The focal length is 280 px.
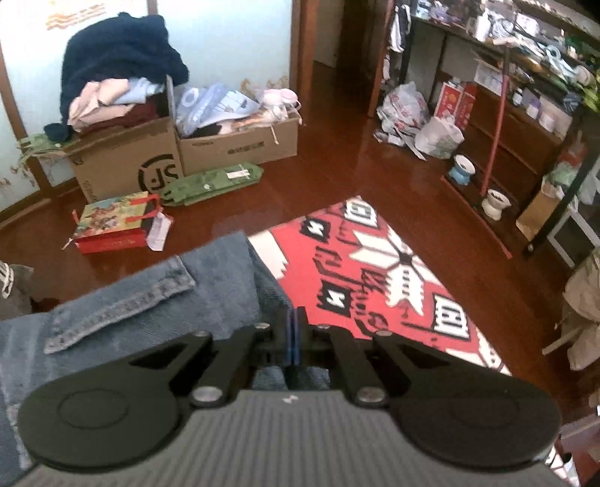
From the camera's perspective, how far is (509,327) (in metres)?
0.710

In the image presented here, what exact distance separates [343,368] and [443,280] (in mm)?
929

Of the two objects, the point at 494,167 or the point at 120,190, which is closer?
the point at 120,190

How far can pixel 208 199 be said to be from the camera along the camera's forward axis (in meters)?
1.015

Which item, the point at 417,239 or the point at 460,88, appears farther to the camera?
the point at 460,88

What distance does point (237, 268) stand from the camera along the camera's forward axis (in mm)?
171

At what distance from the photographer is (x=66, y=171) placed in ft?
3.162

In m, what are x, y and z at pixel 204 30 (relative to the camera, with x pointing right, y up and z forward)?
(-0.353, 0.902, 0.865)

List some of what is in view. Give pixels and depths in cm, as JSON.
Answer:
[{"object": "red patterned cloth", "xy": [394, 270], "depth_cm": 21.8}, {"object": "jeans", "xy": [150, 300], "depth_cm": 15.1}]

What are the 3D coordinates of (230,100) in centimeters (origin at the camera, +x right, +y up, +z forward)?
(-23.7, 58.6, 100.3)

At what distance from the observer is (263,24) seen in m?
0.955

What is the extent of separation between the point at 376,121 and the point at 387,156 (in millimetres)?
398

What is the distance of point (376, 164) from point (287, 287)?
1.186m

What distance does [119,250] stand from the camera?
83.4cm

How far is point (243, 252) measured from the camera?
18.3cm

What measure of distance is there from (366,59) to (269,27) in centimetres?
98.0

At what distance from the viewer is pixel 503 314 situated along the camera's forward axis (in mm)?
742

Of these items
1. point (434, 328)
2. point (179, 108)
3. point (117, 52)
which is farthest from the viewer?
point (179, 108)
